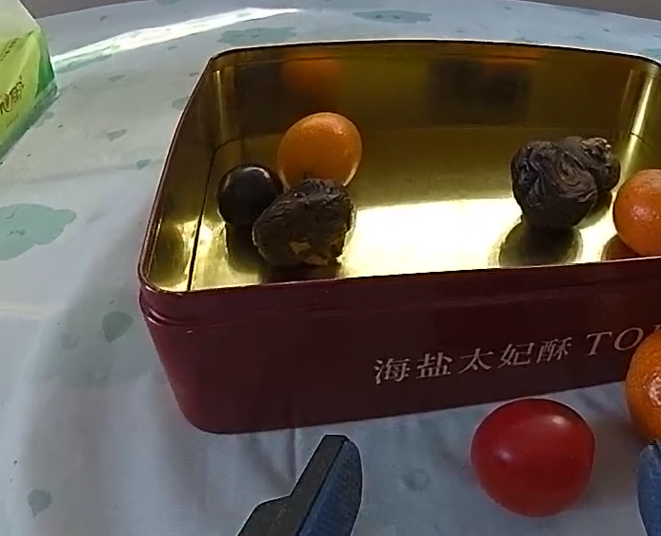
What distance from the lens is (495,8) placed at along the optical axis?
504 millimetres

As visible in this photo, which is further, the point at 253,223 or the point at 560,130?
the point at 560,130

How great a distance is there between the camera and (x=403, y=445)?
0.512 ft

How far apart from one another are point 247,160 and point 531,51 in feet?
0.499

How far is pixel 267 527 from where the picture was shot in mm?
88

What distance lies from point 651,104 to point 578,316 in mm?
199

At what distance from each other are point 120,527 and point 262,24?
418 mm

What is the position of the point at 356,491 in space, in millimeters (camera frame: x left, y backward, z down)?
(-4, -115, 46)

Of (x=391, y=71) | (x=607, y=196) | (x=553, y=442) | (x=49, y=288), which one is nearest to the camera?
(x=553, y=442)

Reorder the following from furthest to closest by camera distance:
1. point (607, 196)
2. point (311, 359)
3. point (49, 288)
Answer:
point (607, 196)
point (49, 288)
point (311, 359)

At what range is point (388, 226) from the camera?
235 millimetres

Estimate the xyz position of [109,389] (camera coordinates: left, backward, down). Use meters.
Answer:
(0.073, -0.176, 0.037)

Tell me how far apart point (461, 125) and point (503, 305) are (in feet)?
0.598

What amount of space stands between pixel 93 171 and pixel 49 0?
566 mm

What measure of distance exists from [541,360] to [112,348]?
0.457 feet

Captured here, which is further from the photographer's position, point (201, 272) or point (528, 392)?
point (201, 272)

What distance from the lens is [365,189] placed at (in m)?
0.255

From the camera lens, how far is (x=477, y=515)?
0.137m

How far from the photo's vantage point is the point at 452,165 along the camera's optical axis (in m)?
0.270

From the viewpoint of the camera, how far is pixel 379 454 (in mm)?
155

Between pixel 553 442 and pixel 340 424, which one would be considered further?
pixel 340 424

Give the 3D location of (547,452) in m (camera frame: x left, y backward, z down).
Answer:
(-0.049, -0.124, 0.043)

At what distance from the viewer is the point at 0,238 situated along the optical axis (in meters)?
0.246
